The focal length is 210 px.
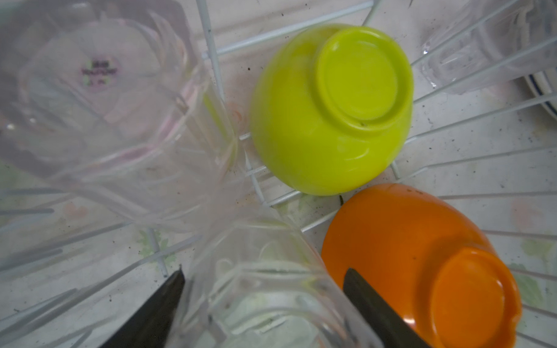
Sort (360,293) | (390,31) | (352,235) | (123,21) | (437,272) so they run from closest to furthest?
(123,21) → (360,293) → (437,272) → (352,235) → (390,31)

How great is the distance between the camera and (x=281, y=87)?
0.116m

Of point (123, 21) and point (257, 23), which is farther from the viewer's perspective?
point (257, 23)

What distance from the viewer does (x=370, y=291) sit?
0.082m

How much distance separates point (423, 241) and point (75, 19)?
0.563 feet

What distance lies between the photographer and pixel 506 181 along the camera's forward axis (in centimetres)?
22.4

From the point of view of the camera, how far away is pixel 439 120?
21.3 centimetres

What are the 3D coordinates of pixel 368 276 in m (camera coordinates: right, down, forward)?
(0.051, 0.054, 0.124)

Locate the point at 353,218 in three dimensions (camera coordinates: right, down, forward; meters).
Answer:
(0.050, 0.028, 0.144)

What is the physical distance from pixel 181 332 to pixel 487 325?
0.493 ft

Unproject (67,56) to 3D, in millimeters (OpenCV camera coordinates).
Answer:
(-63, -33, 56)

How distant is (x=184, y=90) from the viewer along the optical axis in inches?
2.45

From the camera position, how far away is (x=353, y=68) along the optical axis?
10.6cm

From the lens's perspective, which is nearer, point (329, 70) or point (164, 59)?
point (164, 59)

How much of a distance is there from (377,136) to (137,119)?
10.9 centimetres

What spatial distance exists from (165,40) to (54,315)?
20.1 centimetres

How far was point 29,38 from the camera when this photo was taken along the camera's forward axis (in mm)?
54

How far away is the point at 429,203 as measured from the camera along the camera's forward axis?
137mm

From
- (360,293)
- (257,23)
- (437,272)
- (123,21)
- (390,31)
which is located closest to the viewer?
(123,21)

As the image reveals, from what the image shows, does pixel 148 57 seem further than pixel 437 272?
No

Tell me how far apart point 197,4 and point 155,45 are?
15.5 centimetres

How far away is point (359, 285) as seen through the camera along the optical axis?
0.088 metres

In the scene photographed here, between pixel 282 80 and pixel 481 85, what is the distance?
7.80 inches
